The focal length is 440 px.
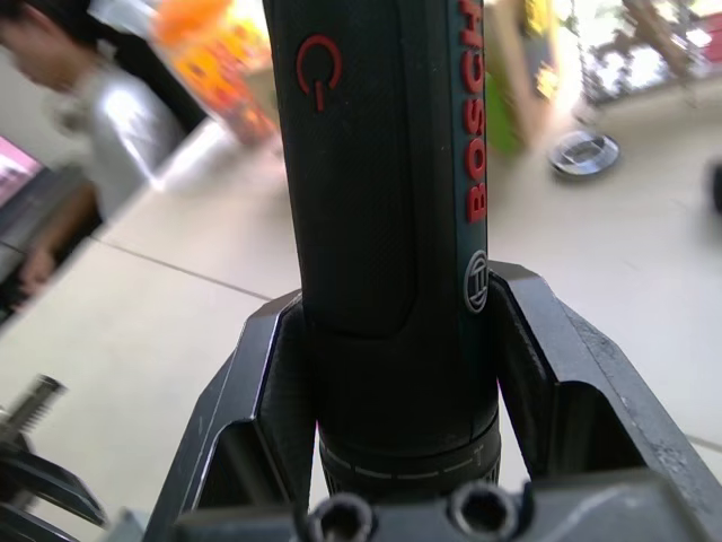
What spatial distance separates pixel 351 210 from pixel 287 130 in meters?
0.016

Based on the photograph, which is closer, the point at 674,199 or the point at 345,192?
the point at 345,192

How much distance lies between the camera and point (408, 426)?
7.6cm

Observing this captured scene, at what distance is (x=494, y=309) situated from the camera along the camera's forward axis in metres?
0.075

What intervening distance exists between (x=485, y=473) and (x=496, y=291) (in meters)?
0.035

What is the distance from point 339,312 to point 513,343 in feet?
0.091

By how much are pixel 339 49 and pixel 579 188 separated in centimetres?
27.2

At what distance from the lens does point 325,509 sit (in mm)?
53

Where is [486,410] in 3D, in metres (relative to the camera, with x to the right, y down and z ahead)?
(0.023, 0.026, 0.079)

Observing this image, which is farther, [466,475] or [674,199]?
[674,199]

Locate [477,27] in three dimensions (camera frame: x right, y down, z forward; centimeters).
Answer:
(1.7, -3.4, 6.2)

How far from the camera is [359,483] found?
0.081m

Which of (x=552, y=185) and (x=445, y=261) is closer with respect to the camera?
(x=445, y=261)

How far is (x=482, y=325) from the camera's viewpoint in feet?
0.242

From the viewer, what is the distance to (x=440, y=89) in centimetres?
6.1

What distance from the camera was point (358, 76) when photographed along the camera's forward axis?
0.061 metres

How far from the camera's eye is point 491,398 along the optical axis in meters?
0.080

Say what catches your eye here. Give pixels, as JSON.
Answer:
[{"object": "person", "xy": [79, 102]}]
